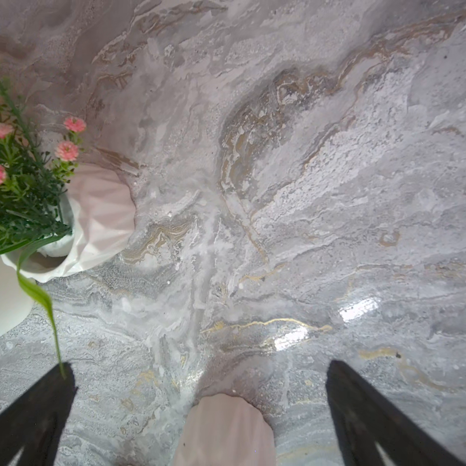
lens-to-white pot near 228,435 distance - 21.8 cm
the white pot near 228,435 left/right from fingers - right: 2.6 cm
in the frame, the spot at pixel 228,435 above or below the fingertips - below
